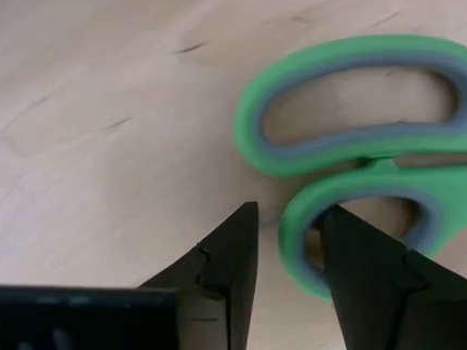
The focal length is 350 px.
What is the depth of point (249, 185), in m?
0.104
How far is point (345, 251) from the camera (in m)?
0.076
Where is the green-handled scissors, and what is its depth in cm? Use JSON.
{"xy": [464, 193], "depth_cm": 9.8}
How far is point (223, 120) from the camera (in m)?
0.101
